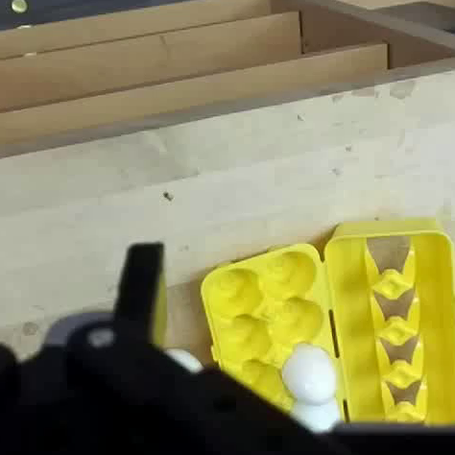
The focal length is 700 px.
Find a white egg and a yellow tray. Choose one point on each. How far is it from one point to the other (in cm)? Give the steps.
White egg: pixel (308, 371), depth ≈ 59.6 cm
Yellow tray: pixel (376, 316), depth ≈ 62.2 cm
Difference across the image ≈ 7.6 cm
Depth difference = 62.2 - 59.6 = 2.6 cm
Straight-line distance = √(difference across the image² + depth difference²) = √(7.6² + 2.6²) = 8.0 cm
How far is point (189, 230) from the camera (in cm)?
57.0
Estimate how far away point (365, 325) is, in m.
0.641
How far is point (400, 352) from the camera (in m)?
0.642
